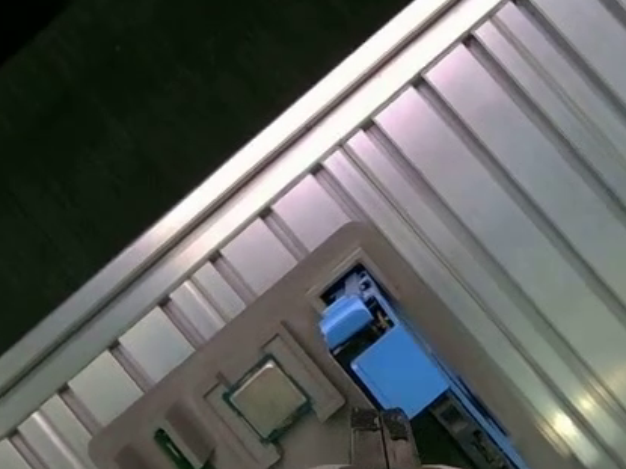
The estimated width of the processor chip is 33mm.
